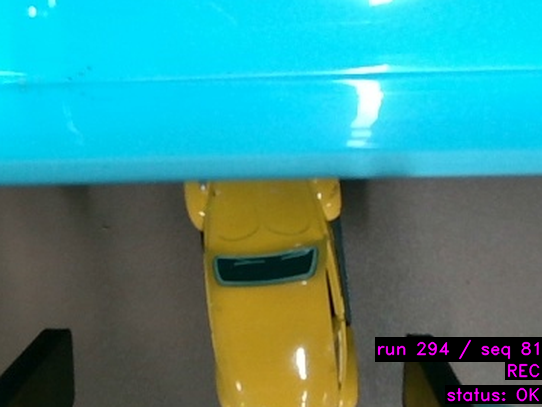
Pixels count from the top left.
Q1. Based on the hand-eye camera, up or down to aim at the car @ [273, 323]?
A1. Up

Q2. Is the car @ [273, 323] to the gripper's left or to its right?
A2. Right

